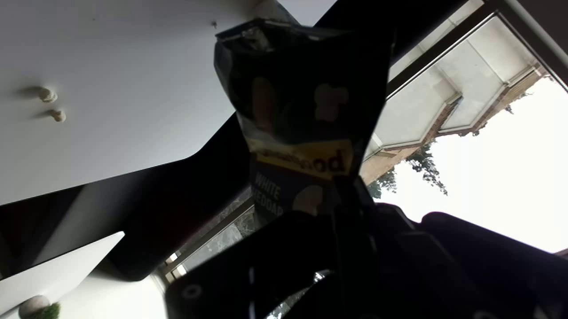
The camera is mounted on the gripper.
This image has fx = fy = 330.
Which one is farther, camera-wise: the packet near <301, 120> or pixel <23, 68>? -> pixel <23, 68>
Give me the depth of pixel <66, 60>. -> 0.390 meters
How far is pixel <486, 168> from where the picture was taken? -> 1.701 meters
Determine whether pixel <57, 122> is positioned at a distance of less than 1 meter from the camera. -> yes
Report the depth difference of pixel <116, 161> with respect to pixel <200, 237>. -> -1.364 meters
